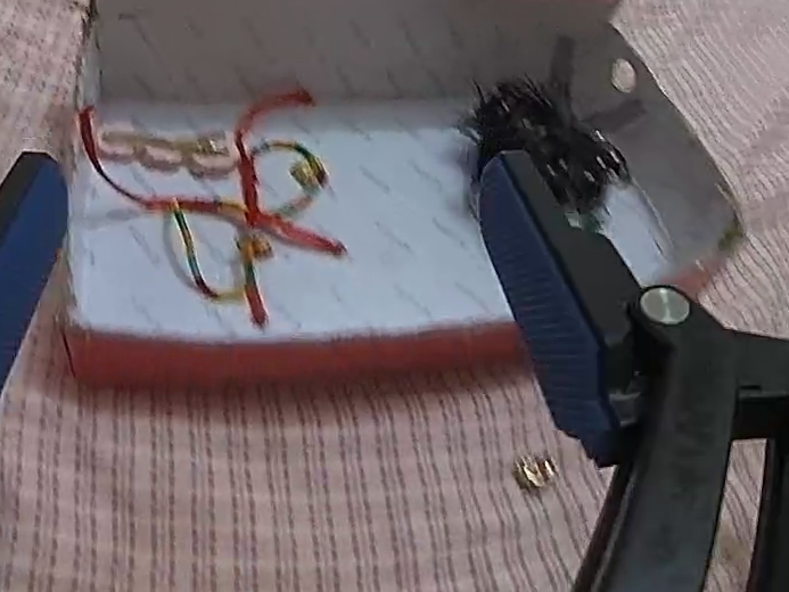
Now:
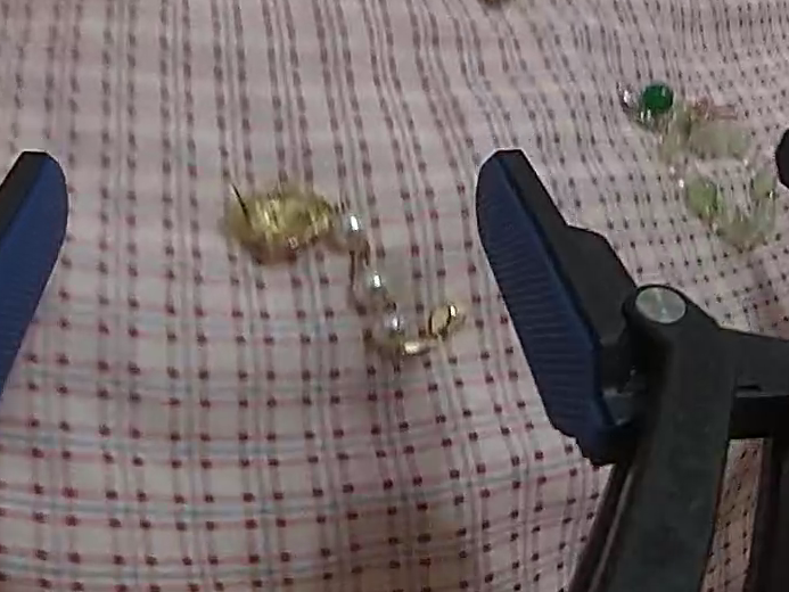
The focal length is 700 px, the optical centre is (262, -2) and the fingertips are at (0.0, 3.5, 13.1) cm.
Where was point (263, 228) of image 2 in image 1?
out of view
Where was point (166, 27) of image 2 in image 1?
[279, 560]
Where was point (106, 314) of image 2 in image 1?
out of view
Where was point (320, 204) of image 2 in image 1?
out of view
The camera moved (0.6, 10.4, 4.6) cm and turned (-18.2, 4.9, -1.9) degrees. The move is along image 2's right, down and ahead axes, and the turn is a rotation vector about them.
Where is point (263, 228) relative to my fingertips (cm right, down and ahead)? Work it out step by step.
In image 1: out of view, so can't triangulate
Depth: about 13.3 cm
Right of the camera: about 0.0 cm
Down from the camera: about 4.6 cm
Offset = (right, down, depth) - fingertips = (0.0, 4.6, 13.3) - (0.0, 3.5, 13.1) = (0.0, 1.1, 0.2) cm
Between the fingers? maybe
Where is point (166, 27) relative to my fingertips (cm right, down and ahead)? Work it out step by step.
In image 1: (279, 560)
Lens distortion: too large to triangulate
Depth: about 16.0 cm
Right of the camera = (x - centre x) * depth / focal length = (166 - 262) * 16.0 / 700 = -2.2 cm
Down from the camera = (y - centre y) * depth / focal length = (27 - (-2)) * 16.0 / 700 = 0.7 cm
Offset = (right, down, depth) - fingertips = (-2.2, 0.7, 16.0) - (0.0, 3.5, 13.1) = (-2.2, -2.8, 2.9) cm
Between the fingers? no
